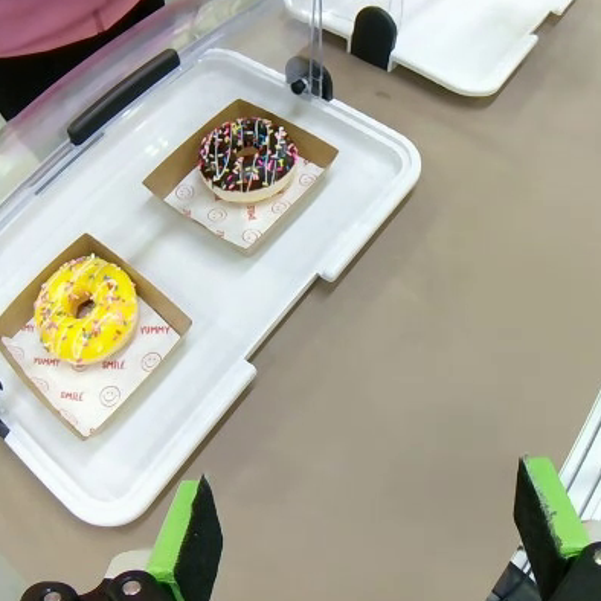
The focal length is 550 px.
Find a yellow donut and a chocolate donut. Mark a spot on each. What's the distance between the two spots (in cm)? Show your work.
Yellow donut: at (81, 340), depth: about 40.9 cm
Chocolate donut: at (247, 157), depth: about 49.2 cm
Difference across the image: about 20.6 cm
Depth difference = 49.2 - 40.9 = 8.3 cm
Straight-line distance = sqrt(difference across the image^2 + depth difference^2) = sqrt(20.6^2 + 8.3^2) = 22.2 cm
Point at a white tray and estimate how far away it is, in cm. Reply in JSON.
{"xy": [234, 295], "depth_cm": 47.0}
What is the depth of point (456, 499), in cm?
42.0
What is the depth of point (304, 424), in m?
0.44
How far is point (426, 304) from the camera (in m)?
0.49
